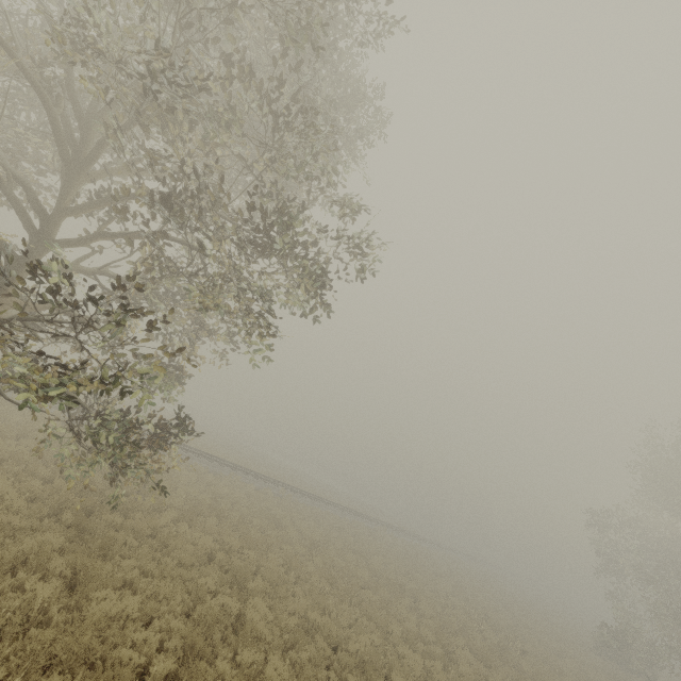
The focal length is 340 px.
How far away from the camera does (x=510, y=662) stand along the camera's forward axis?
618 inches

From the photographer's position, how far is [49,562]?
7406 millimetres

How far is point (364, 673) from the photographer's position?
965 centimetres

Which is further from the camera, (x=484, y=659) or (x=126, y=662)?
(x=484, y=659)

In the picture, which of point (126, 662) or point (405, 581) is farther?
point (405, 581)

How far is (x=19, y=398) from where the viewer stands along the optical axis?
473 cm

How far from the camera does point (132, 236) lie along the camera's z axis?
9.10m

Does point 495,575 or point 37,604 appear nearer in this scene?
point 37,604

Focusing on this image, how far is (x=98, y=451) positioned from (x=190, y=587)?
445 cm

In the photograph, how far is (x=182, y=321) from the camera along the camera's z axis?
1104 centimetres

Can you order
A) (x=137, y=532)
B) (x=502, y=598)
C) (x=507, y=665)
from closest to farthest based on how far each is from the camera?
1. (x=137, y=532)
2. (x=507, y=665)
3. (x=502, y=598)

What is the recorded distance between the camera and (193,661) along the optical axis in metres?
6.84

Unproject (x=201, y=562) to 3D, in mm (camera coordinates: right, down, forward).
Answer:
(-4546, 7264, 11148)

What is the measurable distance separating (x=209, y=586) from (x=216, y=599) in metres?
0.44

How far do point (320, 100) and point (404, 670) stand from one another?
17.6 meters

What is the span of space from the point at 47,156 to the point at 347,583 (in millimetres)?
21259

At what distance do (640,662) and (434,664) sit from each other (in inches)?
822

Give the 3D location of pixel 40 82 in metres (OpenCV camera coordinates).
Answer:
(-7.16, -6.17, 8.14)

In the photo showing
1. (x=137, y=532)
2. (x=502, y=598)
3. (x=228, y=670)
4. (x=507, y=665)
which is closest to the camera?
(x=228, y=670)

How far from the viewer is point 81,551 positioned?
7875mm

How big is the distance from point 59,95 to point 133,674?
40.3 feet

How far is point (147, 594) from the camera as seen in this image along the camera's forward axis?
8.01 meters
